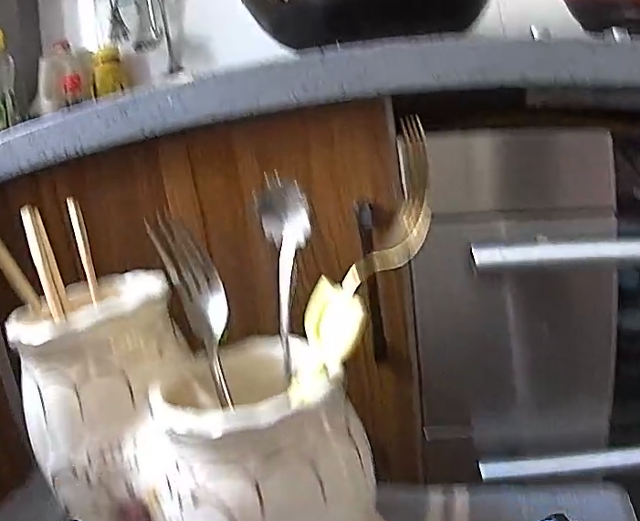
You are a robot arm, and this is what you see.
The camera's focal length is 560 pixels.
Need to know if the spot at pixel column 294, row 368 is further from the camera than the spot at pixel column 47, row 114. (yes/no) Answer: No
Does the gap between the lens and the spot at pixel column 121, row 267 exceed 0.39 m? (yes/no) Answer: Yes
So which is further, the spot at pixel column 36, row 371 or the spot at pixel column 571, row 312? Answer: I'd go with the spot at pixel column 571, row 312.
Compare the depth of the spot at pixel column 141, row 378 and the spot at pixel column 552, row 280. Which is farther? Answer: The spot at pixel column 552, row 280 is the farther one.
